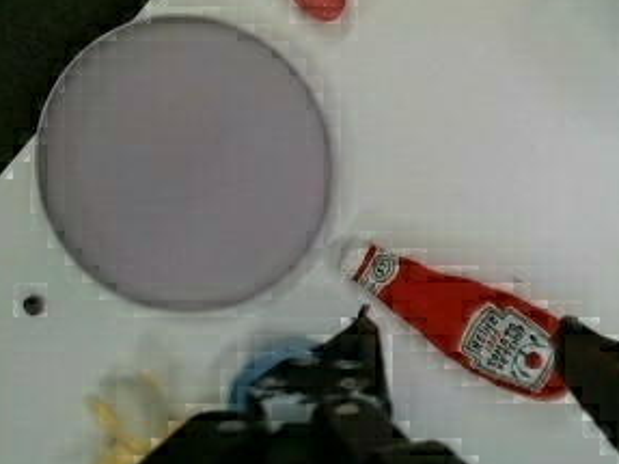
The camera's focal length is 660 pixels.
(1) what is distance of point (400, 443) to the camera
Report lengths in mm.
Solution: 97mm.
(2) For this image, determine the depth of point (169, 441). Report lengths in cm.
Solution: 10.1cm.
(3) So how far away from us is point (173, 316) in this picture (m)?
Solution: 0.580m.
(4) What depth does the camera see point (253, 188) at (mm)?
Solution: 578mm.
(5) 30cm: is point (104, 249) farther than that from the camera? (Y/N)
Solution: Y.
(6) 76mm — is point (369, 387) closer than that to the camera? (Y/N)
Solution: N.
